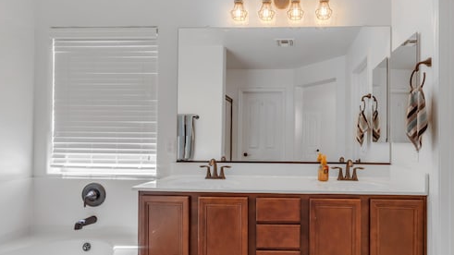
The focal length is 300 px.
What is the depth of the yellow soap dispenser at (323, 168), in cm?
225.4
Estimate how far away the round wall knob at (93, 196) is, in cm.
242.4
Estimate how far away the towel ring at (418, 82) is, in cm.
176.7
